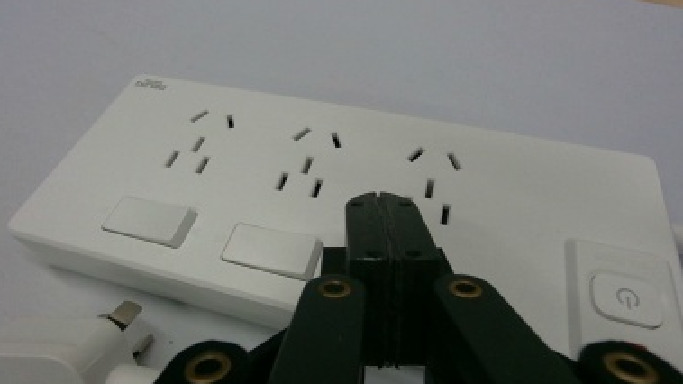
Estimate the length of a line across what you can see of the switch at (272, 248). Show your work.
True size: about 1.4 cm
Edge pixels: (266, 272), (277, 230)
Apparent size = sqrt((277 - 266)^2 + (272 - 230)^2) = 43 px
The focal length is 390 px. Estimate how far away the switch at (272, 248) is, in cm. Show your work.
Distance = focal length * true size / apparent size = 390 * 1.4 / 43 = 12.7 cm
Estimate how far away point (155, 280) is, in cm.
12.4
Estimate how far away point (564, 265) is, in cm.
11.6
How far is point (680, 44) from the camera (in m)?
0.21
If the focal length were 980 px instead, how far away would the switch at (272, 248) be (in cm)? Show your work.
Distance = focal length * true size / apparent size = 980 * 1.4 / 43 = 31.9 cm
